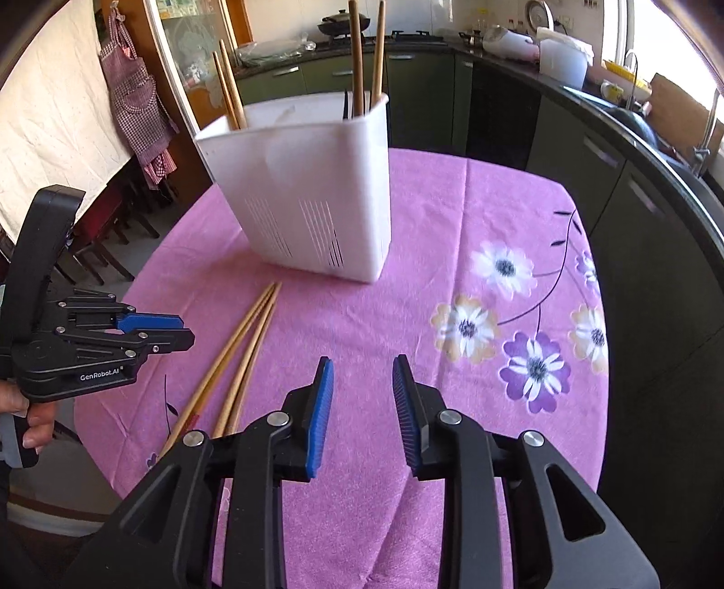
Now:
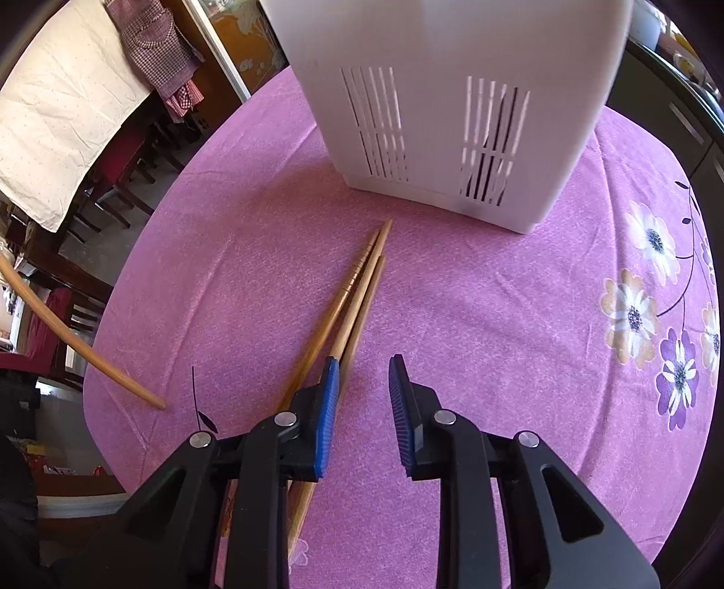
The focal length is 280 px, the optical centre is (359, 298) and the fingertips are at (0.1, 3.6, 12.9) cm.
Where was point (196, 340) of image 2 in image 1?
[169, 358]
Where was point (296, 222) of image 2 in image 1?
[233, 285]
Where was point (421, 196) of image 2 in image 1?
[303, 266]
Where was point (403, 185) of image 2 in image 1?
[291, 260]
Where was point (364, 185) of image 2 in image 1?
[272, 261]
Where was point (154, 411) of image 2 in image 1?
[135, 406]
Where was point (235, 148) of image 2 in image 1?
[198, 231]
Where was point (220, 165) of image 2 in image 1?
[188, 243]
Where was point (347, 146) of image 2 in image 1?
[257, 238]
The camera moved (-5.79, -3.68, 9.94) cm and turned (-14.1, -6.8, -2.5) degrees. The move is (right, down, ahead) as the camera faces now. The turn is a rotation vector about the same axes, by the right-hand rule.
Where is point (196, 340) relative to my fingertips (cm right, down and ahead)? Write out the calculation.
Match in image 1: (169, 358)
Lens distortion: too large to triangulate
Depth ~ 16.8 cm
Right of the camera ~ -11.3 cm
Down from the camera ~ 2.9 cm
From the fingertips = (right, down, depth) - fingertips = (-11.3, 2.9, 16.8) - (0.1, 3.6, 12.9) = (-11.4, -0.7, 3.9) cm
Between the fingers? no
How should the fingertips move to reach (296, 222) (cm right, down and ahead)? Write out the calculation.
Match in image 1: (233, 285)
Lens distortion: too large to triangulate
Depth ~ 18.3 cm
Right of the camera ~ -4.3 cm
Down from the camera ~ -5.2 cm
From the fingertips = (right, down, depth) - fingertips = (-4.3, -5.2, 18.3) - (0.1, 3.6, 12.9) = (-4.4, -8.8, 5.4) cm
Between the fingers? no
